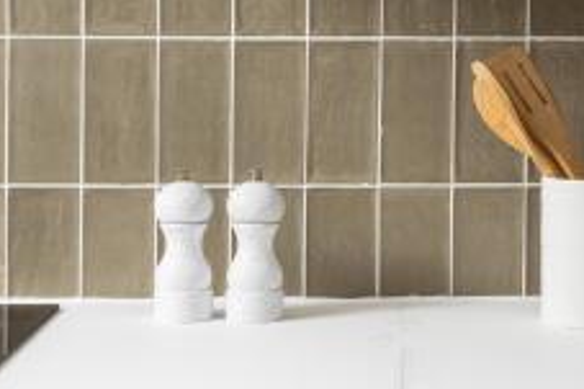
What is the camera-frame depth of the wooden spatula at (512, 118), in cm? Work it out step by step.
Edge pixels: (473, 61), (548, 177)
True size across the view ≈ 15.3 cm
Apparent size = sqrt((548 - 473)^2 + (177 - 61)^2) = 138 px
Focal length ≈ 1450 px
Depth = focal length * true size / apparent size = 1450 * 15.3 / 138 = 160.8 cm
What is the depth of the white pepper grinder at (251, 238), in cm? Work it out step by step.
Edge pixels: (255, 172), (254, 323)
True size across the view ≈ 17.1 cm
Apparent size = sqrt((255 - 254)^2 + (323 - 172)^2) = 151 px
Depth = focal length * true size / apparent size = 1450 * 17.1 / 151 = 164.2 cm
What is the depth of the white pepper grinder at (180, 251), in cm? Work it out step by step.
Edge pixels: (183, 179), (183, 323)
True size across the view ≈ 16.3 cm
Apparent size = 323 - 179 = 144 px
Depth = focal length * true size / apparent size = 1450 * 16.3 / 144 = 164.1 cm
